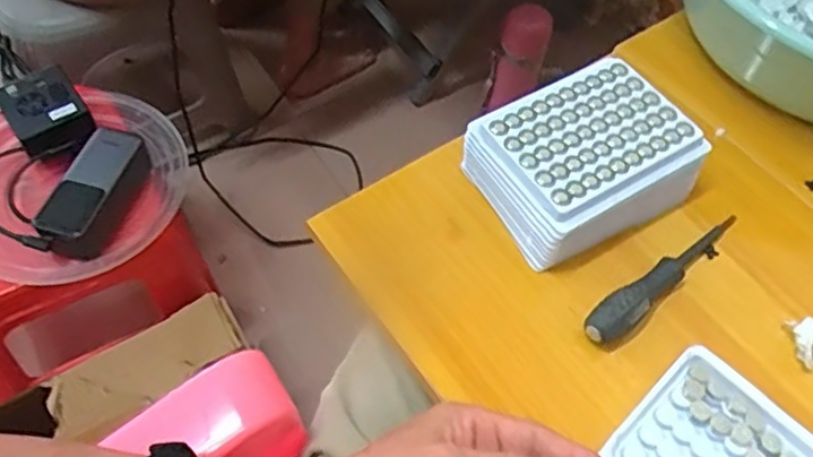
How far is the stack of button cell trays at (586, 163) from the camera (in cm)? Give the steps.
Edge pixels: (494, 212), (691, 119)
Actual size parallel to the image plane ≈ 14.6 cm
Apparent size = √((691 - 494)² + (212 - 119)²) = 218 px
Focal length ≈ 710 px
Distance from the camera = focal length × actual size / apparent size = 710 × 14.6 / 218 = 47.6 cm
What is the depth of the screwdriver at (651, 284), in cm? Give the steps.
Edge pixels: (591, 342), (733, 215)
Actual size parallel to the image plane ≈ 12.1 cm
Apparent size = √((733 - 591)² + (342 - 215)²) = 191 px
Distance from the camera = focal length × actual size / apparent size = 710 × 12.1 / 191 = 45.0 cm
